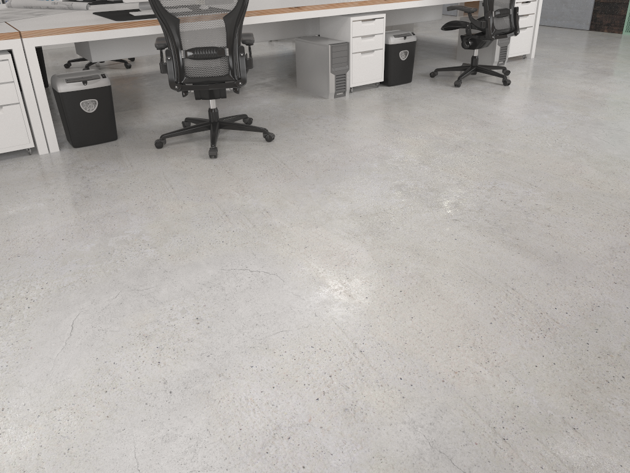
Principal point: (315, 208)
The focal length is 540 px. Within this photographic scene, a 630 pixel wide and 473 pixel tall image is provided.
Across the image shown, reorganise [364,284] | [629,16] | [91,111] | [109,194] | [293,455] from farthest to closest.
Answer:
[629,16] > [91,111] > [109,194] > [364,284] > [293,455]

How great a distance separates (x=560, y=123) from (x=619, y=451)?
2.99 meters

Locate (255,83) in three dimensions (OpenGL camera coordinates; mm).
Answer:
(-579, 1221, -5311)

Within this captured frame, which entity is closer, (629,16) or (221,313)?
(221,313)

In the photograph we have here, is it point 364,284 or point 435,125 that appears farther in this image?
point 435,125

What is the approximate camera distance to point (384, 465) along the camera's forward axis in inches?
54.4

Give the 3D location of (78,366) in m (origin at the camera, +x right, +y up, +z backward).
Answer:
(-0.75, -0.50, -1.74)

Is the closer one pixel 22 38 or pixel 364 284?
pixel 364 284

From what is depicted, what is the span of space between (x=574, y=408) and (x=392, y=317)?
63 centimetres

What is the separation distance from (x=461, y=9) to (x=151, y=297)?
12.9ft

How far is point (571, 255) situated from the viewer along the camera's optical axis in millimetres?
2283

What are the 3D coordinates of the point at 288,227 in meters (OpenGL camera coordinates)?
(-0.13, -0.09, -2.57)

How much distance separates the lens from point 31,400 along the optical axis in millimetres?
1613

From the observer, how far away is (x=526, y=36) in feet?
19.5

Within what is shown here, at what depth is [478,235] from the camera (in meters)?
2.46

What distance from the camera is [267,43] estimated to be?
7.51m

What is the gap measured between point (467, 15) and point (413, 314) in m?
9.14

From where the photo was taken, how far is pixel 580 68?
18.4 feet

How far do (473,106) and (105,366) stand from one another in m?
3.56

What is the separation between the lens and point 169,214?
272 cm

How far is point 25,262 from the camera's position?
7.64 ft

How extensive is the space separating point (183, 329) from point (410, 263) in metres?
0.95

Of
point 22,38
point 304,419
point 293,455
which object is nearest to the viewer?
point 293,455
